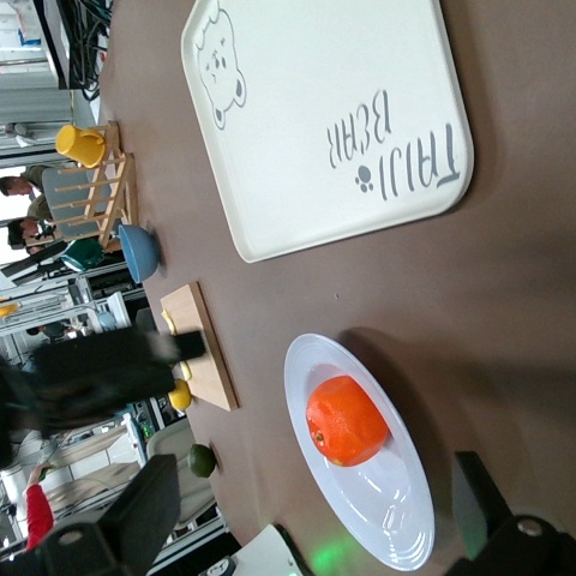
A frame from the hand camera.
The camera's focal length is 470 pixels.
**Question:** If an object sitting exactly at the photo's centre swapped places with the white plate located at 381,498, which way would that object move, left or right?
**Answer:** Right.

**Question:** Counting pixel columns from the left edge, does the white plate located at 381,498 come after the middle column?
**Answer:** Yes.

